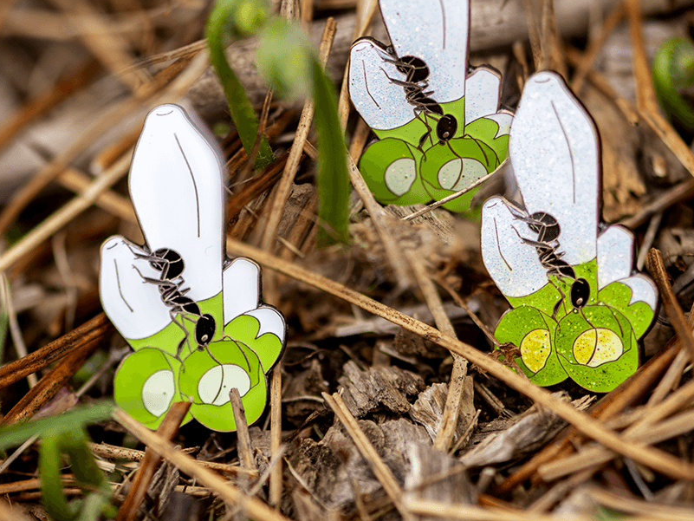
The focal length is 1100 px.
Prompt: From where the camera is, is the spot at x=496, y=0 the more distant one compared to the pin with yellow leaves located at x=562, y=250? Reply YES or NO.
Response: YES

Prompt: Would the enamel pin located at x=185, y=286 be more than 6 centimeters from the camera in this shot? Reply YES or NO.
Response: YES

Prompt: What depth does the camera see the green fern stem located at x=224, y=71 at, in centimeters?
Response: I'd estimate 13.5 centimeters.

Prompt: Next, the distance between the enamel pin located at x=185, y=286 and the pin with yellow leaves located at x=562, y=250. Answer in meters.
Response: Best guess: 0.047 meters.

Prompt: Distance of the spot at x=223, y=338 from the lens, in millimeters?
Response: I'd say 136 millimeters.

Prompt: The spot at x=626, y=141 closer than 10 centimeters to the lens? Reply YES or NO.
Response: NO

